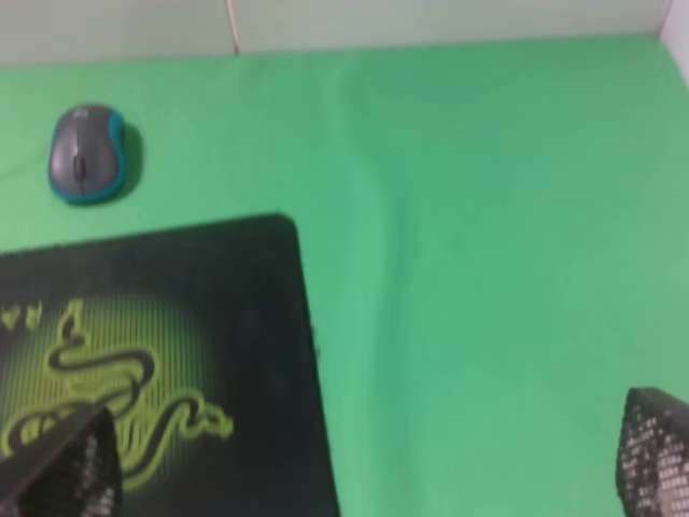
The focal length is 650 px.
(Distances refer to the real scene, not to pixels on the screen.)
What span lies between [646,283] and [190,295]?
322mm

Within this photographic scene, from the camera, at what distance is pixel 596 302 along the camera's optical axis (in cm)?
45.6

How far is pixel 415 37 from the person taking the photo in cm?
62.9

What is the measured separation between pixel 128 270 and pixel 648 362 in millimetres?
363

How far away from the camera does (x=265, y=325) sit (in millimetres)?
450

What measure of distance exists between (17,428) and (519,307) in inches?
13.19

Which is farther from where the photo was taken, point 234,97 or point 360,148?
point 234,97

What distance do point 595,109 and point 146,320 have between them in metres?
0.41

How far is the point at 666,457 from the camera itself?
103 mm

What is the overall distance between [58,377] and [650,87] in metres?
0.54

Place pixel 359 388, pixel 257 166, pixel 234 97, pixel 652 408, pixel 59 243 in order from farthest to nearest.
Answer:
pixel 234 97 > pixel 257 166 > pixel 59 243 > pixel 359 388 > pixel 652 408

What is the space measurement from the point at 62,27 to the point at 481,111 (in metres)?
0.39

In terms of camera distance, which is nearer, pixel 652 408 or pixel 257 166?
pixel 652 408

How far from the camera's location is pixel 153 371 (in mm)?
432

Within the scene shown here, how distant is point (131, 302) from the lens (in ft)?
1.52

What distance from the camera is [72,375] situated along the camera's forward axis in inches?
17.02

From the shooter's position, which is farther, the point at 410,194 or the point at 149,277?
the point at 410,194

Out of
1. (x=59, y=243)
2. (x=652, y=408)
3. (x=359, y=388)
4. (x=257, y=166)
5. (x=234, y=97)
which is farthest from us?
(x=234, y=97)

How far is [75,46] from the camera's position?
24.43 inches

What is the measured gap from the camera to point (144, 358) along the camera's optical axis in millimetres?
438

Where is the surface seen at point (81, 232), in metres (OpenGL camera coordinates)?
(-0.203, 0.021, -0.505)

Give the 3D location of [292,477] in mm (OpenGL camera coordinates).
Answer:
(-32, -129, -389)

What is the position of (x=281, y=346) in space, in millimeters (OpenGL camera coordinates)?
(-44, -58, -441)
